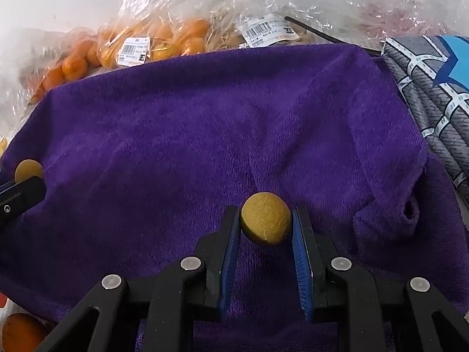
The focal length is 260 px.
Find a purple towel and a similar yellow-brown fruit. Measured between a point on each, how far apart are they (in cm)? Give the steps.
Purple towel: pixel (219, 135), depth ≈ 18.5 cm
Similar yellow-brown fruit: pixel (265, 218), depth ≈ 11.1 cm
Gap across the image ≈ 5.2 cm
Depth gap = 18.5 − 11.1 = 7.4 cm
Total distance = √(gap across the image² + depth gap²) = √(5.2² + 7.4²) = 9.0 cm
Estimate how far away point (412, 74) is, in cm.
15.6
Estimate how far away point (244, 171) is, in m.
0.160
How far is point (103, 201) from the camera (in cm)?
15.3
